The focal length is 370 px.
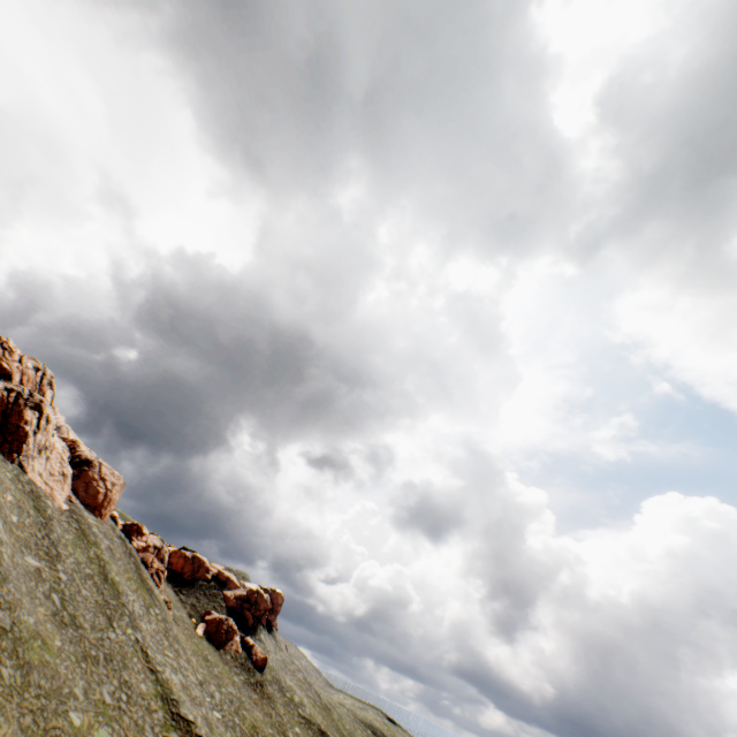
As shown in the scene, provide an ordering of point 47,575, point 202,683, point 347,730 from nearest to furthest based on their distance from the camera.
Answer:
1. point 47,575
2. point 202,683
3. point 347,730

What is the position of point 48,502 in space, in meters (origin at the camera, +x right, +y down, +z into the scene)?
(-33.98, 14.27, 39.19)

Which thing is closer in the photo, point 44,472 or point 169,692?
point 169,692

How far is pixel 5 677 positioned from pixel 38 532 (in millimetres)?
16310

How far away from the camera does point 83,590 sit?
33.8 meters

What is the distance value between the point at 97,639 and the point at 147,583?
17788 millimetres

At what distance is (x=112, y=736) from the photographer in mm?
25250

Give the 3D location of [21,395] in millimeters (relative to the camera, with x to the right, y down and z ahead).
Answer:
(-38306, 2986, 40656)

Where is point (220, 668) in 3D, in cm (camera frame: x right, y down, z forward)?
(-2097, 4251, 5222)

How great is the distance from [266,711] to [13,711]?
146ft

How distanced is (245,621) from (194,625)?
13.3 meters

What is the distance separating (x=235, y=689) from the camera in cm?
5059

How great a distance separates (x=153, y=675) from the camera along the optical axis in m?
33.7

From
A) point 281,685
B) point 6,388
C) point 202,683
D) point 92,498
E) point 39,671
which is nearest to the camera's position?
point 39,671

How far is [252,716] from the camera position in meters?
47.9

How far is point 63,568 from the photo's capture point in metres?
33.4

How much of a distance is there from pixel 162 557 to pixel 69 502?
888 inches

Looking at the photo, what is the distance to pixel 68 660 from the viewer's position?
86.3ft

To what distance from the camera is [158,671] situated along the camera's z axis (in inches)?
1362

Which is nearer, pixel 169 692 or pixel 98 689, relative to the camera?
pixel 98 689

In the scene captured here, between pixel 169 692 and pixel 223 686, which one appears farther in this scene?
pixel 223 686

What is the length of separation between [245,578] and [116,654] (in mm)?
48104

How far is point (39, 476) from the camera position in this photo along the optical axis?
1609 inches
